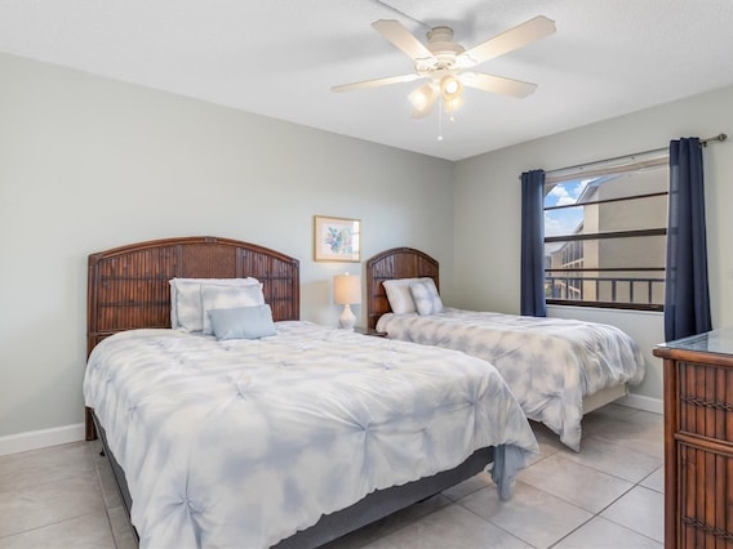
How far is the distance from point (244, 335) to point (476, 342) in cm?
180

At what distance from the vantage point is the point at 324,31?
8.22 feet

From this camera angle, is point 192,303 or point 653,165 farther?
point 653,165

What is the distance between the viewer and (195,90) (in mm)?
3316

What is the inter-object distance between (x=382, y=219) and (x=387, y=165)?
0.61 m

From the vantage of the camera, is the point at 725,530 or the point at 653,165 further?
the point at 653,165

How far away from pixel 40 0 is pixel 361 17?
1676 millimetres

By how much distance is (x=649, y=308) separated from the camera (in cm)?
377

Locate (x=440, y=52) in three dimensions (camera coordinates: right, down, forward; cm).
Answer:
(40, -120, 233)

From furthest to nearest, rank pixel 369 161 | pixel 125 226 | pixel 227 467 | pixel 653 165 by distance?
pixel 369 161 → pixel 653 165 → pixel 125 226 → pixel 227 467

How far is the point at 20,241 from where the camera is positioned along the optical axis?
277cm

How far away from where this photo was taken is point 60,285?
9.53 feet

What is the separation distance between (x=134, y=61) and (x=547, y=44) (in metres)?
2.65

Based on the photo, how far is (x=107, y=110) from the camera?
10.1ft

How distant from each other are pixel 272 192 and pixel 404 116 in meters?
1.37

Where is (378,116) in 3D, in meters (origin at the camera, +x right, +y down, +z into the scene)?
(0.11, -1.41, 3.86)

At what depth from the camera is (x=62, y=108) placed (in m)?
2.92

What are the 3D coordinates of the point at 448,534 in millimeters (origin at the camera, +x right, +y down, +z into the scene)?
(357, 1136, 1892)

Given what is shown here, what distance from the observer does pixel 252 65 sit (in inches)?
115

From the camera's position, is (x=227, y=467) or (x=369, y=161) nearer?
(x=227, y=467)

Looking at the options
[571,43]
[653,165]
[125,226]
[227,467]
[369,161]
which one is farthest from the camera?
[369,161]

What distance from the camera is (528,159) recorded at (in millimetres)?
4656

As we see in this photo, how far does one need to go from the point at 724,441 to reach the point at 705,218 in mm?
2784
